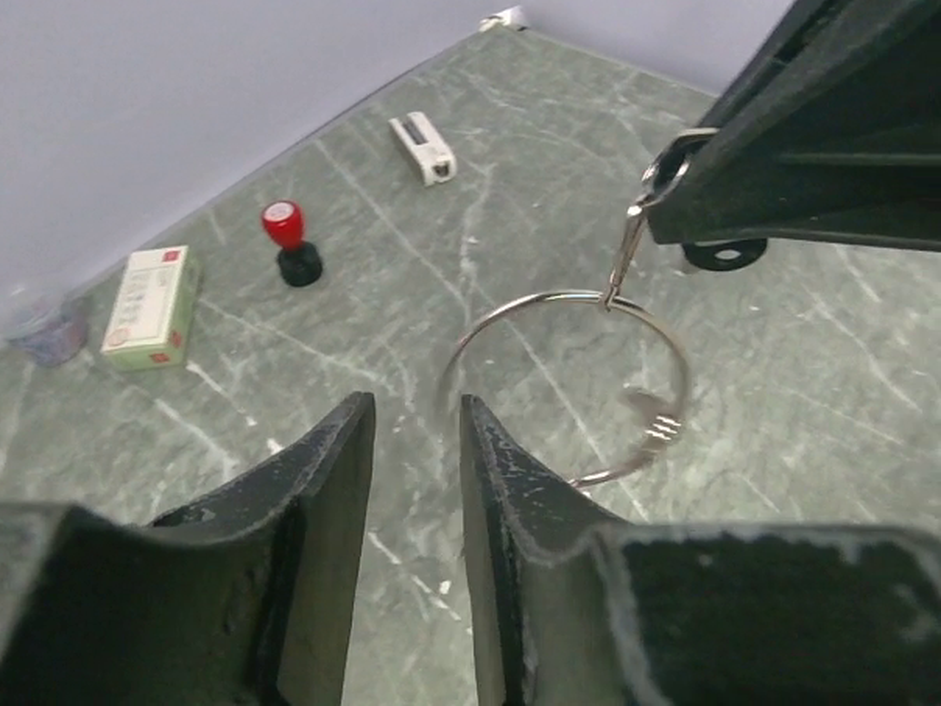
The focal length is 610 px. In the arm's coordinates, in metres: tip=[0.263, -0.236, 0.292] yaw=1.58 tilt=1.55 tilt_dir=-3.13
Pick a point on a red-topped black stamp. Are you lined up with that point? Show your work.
Red-topped black stamp: pixel (290, 243)
Spot straight below the gripper: (488, 655)
Offset right in the image ≈ -0.158 m
Offset up in the image ≈ 0.313 m
Image right, in the arm's axes = (cos(yaw), sin(yaw)) = (cos(1.58), sin(1.58)) = (-0.009, 1.000)
Image up, in the arm's axes = (-sin(yaw), cos(yaw)) = (-1.000, -0.009)
Move = offset right × image right + offset up × image up = -0.158 × (-0.009, 1.000) + 0.313 × (-1.000, -0.009) = (-0.312, -0.161) m
Target = tip + move = (0.263, -0.236) + (-0.312, -0.161) = (-0.049, -0.397) m
Length of the move = √((-0.312)² + (-0.161)²) = 0.351 m
Lined up (within 0.02 m)? 0.351 ≥ 0.02, so no
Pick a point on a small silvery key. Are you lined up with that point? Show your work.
Small silvery key: pixel (652, 420)
Spot straight below the gripper: (488, 655)
Offset right in the image ≈ 0.125 m
Offset up in the image ≈ 0.155 m
Image right, in the arm's axes = (cos(yaw), sin(yaw)) = (cos(1.58), sin(1.58)) = (-0.009, 1.000)
Image up, in the arm's axes = (-sin(yaw), cos(yaw)) = (-1.000, -0.009)
Move = offset right × image right + offset up × image up = 0.125 × (-0.009, 1.000) + 0.155 × (-1.000, -0.009) = (-0.156, 0.124) m
Target = tip + move = (0.263, -0.236) + (-0.156, 0.124) = (0.107, -0.112) m
Length of the move = √((-0.156)² + 0.124²) = 0.199 m
Lined up (within 0.02 m)? 0.199 ≥ 0.02, so no
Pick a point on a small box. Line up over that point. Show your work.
Small box: pixel (151, 306)
Spot straight below the gripper: (488, 655)
Offset right in the image ≈ -0.275 m
Offset up in the image ≈ 0.262 m
Image right, in the arm's axes = (cos(yaw), sin(yaw)) = (cos(1.58), sin(1.58)) = (-0.009, 1.000)
Image up, in the arm's axes = (-sin(yaw), cos(yaw)) = (-1.000, -0.009)
Move = offset right × image right + offset up × image up = -0.275 × (-0.009, 1.000) + 0.262 × (-1.000, -0.009) = (-0.260, -0.277) m
Target = tip + move = (0.263, -0.236) + (-0.260, -0.277) = (0.003, -0.513) m
Length of the move = √((-0.260)² + (-0.277)²) = 0.380 m
Lined up before the move (within 0.02 m)? 0.380 ≥ 0.02, so no
